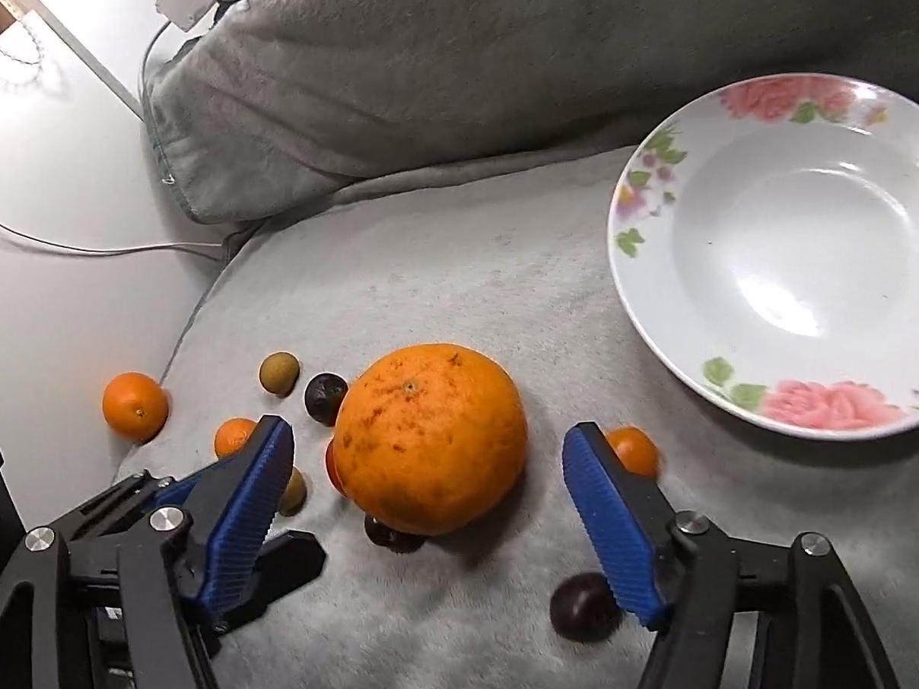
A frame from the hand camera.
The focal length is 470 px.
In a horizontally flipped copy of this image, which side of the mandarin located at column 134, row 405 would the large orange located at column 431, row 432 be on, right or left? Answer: left
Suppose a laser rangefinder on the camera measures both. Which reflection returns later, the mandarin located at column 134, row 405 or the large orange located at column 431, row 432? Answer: the mandarin
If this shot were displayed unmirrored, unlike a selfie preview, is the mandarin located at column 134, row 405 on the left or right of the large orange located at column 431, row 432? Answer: left
